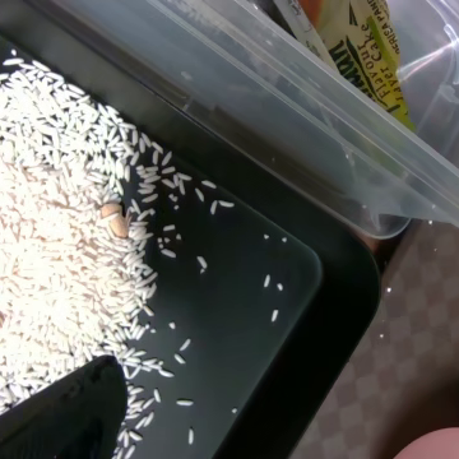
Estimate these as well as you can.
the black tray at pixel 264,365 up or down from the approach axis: Down.
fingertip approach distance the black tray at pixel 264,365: 3.2 inches.
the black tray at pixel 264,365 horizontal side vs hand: Left.
